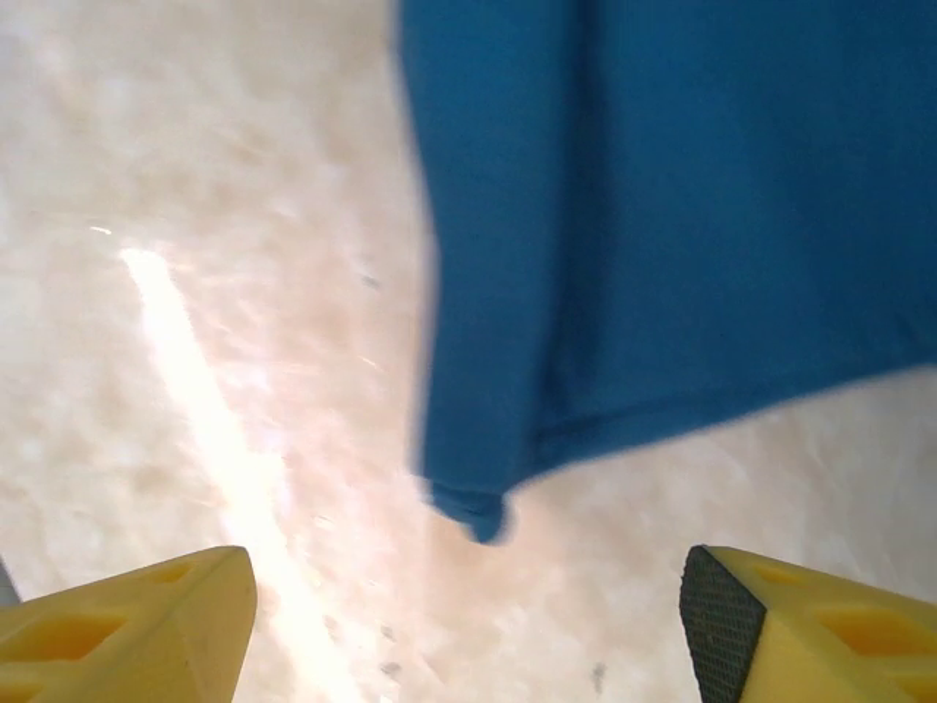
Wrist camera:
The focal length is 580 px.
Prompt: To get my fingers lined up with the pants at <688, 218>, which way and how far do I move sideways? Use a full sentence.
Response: Measured left/right from the fingertips, the pants at <688, 218> sit 8.4 centimeters to the right.

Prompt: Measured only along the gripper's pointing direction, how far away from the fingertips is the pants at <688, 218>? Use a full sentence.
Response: The forward distance from the fingertips along the tool axis to the pants at <688, 218> is 15.1 centimeters.

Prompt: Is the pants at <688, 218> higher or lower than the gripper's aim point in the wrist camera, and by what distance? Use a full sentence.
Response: The end-effector-frame vertical offset from the gripper line to the pants at <688, 218> comes out to 2.5 centimeters up.

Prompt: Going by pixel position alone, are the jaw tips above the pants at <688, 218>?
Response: No.

